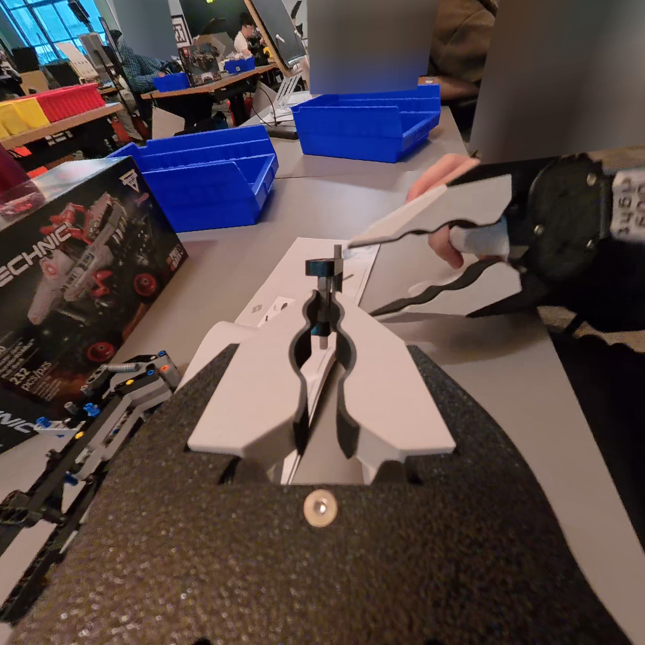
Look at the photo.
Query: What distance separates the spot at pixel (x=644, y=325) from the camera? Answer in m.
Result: 0.249 m
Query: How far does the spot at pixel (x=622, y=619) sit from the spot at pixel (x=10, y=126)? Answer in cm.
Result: 221.9 cm
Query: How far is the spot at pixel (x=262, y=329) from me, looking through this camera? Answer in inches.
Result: 4.1 in
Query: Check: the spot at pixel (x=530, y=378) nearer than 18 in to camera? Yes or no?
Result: yes
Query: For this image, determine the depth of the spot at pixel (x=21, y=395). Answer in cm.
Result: 21.7 cm
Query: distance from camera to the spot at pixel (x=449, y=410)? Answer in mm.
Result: 73 mm
